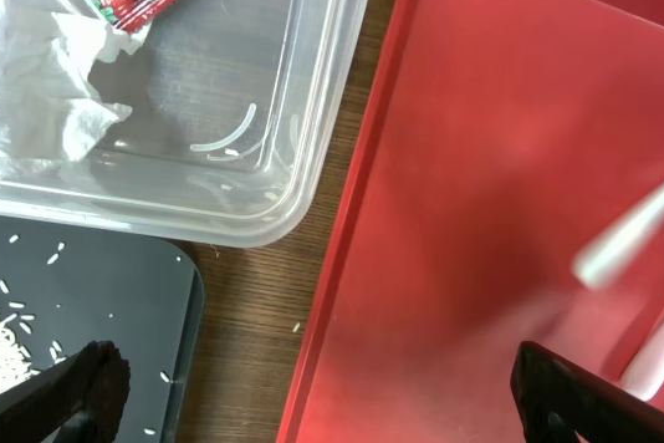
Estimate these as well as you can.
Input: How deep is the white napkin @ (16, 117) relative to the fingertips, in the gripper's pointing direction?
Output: 111 millimetres.
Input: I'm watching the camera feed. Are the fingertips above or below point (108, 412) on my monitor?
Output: Above.
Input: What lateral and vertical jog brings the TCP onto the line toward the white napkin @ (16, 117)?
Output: 136 millimetres to the left / 34 millimetres up.
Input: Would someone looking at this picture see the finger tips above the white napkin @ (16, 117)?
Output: No.
